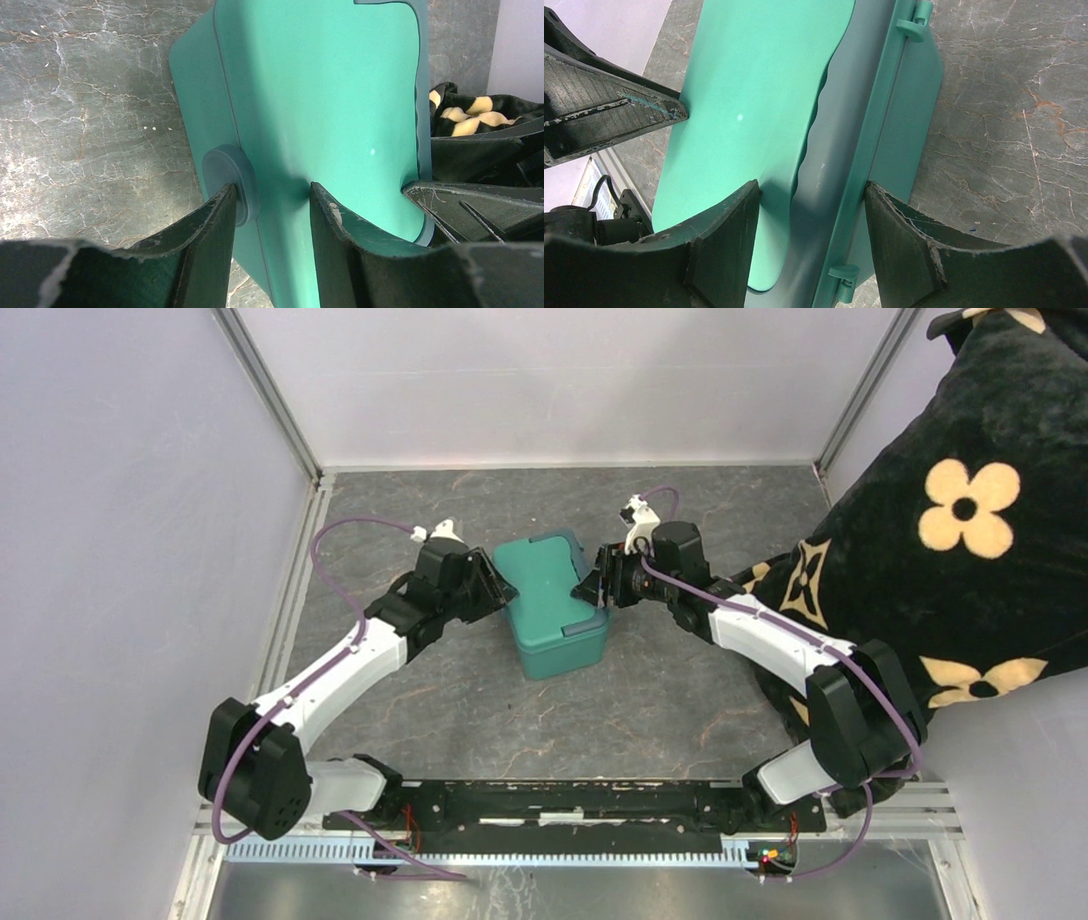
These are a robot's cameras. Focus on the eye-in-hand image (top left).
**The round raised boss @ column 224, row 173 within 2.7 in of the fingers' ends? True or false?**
true

